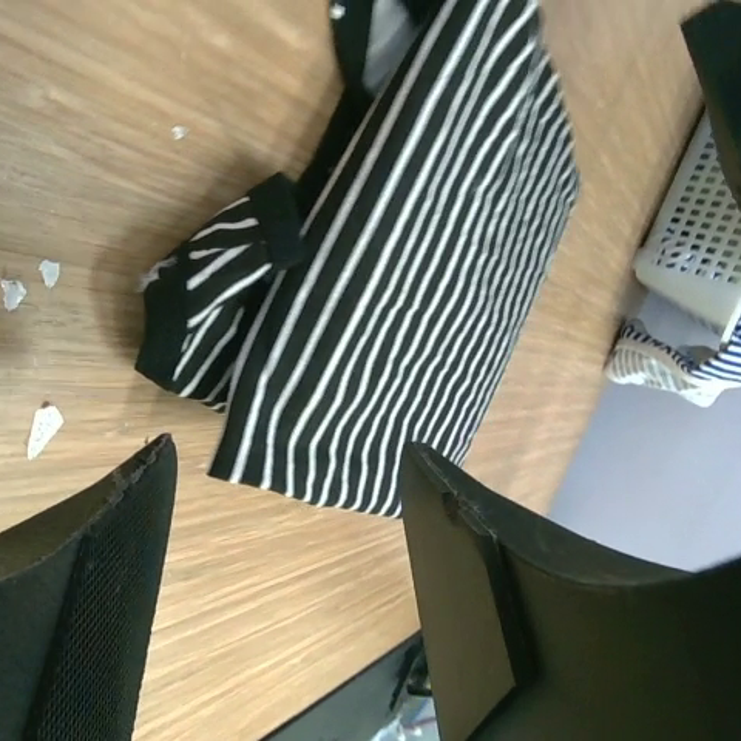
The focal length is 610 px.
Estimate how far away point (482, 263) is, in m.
0.262
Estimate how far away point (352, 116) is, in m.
0.214
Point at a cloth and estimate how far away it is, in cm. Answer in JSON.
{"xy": [377, 340], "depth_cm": 22.2}
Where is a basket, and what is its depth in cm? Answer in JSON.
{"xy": [703, 255], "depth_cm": 55.5}
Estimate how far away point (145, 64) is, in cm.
15.0
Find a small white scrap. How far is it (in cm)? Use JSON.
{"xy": [48, 420], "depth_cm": 16.9}
